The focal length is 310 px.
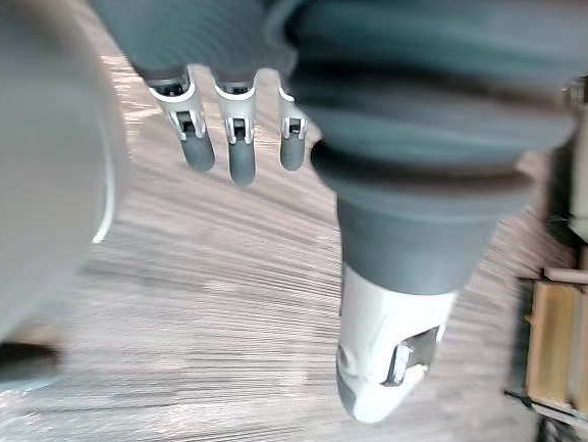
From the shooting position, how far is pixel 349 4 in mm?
50

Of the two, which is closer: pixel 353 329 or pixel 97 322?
pixel 353 329

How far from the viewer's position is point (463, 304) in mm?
1060

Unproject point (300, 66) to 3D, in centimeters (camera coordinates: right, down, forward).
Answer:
(0.1, -3.0, 6.3)

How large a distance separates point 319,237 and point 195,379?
0.393 metres

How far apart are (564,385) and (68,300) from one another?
176.2cm

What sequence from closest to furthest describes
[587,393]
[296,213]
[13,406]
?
1. [13,406]
2. [296,213]
3. [587,393]

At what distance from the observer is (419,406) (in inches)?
36.52

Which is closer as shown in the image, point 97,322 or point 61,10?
point 61,10

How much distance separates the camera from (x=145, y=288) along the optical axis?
20.48 inches

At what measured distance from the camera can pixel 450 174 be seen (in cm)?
6.0

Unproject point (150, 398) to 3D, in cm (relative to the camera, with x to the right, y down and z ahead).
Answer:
(-25.0, 30.8, 52.0)

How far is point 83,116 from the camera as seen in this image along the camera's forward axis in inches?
6.13

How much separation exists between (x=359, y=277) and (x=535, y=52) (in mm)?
54

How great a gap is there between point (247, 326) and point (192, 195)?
28.6 centimetres

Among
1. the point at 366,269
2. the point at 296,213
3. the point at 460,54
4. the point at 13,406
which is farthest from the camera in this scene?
the point at 296,213

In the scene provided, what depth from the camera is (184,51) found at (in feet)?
0.247

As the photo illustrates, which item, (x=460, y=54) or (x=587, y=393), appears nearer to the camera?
(x=460, y=54)

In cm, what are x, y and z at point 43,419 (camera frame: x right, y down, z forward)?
(-37.0, 29.2, 43.6)

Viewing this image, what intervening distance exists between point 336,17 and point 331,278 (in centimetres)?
72.4

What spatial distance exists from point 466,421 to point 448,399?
15.4cm

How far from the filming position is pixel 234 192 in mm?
613

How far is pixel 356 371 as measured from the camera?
0.297 ft
